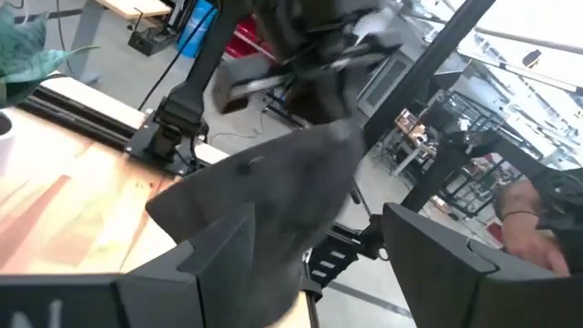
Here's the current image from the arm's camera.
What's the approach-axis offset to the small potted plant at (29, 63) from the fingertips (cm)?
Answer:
roughly 28 centimetres
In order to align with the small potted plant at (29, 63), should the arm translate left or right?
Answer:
left
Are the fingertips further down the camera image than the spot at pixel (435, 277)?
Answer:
no
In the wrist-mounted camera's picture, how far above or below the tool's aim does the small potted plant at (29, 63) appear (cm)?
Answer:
up: 5 centimetres
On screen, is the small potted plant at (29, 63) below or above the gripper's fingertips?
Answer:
above
